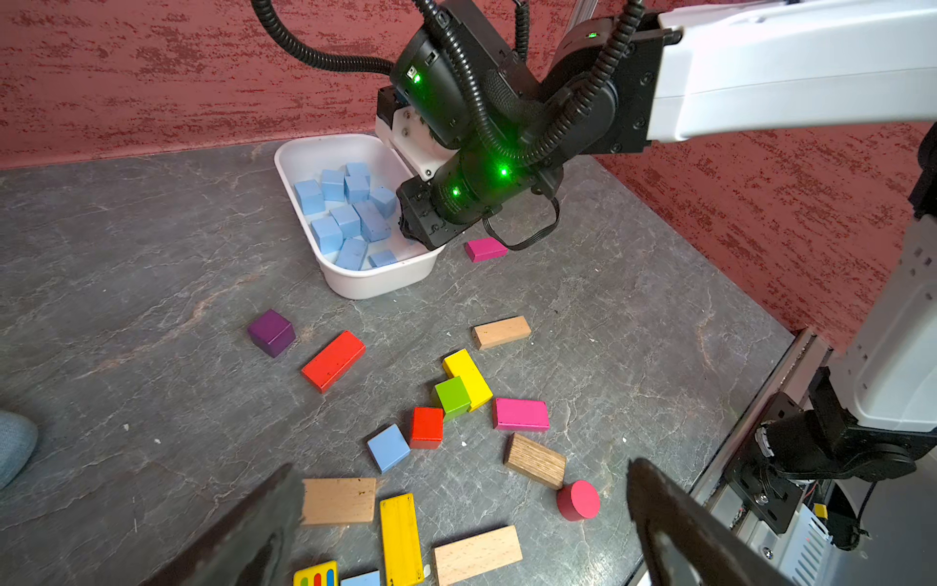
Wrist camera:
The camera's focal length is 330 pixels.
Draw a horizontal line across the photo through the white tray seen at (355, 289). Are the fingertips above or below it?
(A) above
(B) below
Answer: (B)
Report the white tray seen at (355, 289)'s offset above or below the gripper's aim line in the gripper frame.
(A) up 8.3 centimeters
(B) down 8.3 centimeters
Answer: (B)
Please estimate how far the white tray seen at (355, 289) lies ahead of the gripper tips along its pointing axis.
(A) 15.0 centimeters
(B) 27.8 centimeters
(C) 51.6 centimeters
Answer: (B)
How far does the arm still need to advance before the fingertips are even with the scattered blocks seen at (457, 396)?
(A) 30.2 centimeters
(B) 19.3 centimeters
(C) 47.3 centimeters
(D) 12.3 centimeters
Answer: (B)
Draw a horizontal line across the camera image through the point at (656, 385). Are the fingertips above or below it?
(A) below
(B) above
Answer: (A)
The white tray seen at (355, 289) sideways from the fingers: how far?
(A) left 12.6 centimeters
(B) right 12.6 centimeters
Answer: (A)
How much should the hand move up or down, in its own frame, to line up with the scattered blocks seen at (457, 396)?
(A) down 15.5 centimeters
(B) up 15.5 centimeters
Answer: (A)
